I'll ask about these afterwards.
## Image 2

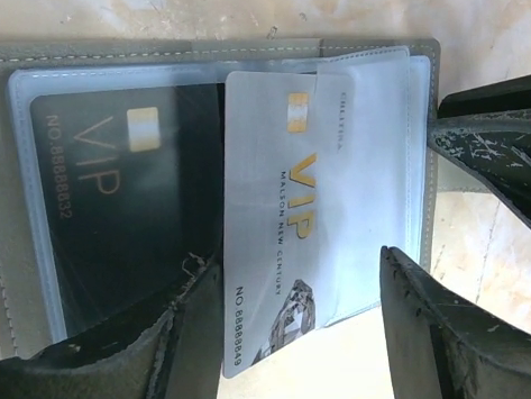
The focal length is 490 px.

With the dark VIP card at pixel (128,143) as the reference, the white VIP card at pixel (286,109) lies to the right in the picture.
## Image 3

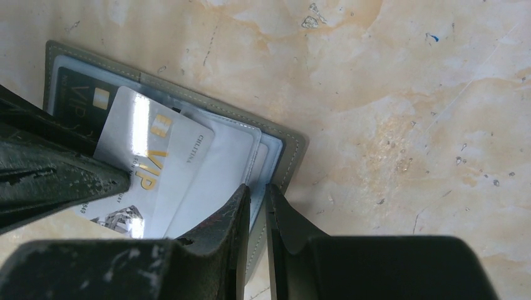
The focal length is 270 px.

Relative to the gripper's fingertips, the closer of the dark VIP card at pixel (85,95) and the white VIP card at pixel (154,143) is the white VIP card.
